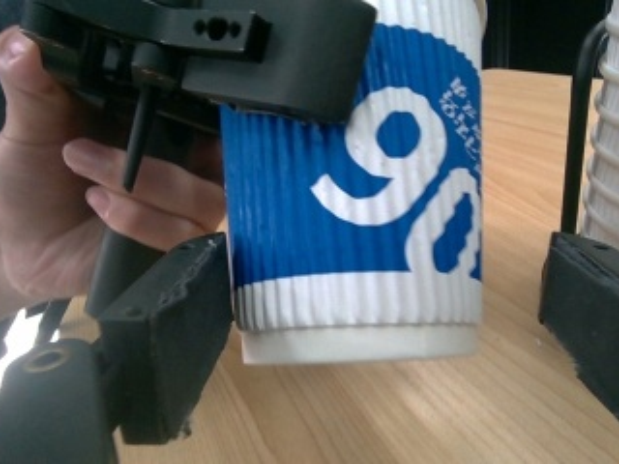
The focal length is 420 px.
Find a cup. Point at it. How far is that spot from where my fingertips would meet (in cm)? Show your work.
Where the fingertips would meet: at (382, 255), depth: about 11.2 cm
Cup: at (354, 196), depth: about 8.8 cm
Forward = object depth - fingertip depth = 8.8 - 11.2 = -2.4 cm
Right of the fingertips: about -0.8 cm
Down from the fingertips: about -1.4 cm
Straight-line distance = sqrt(forward^2 + right^2 + down^2) = sqrt((-2.4)^2 + (-0.8)^2 + (-1.4)^2) = 2.9 cm
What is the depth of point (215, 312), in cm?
8.1
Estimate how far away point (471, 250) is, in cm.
9.5
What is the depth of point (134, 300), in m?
0.066
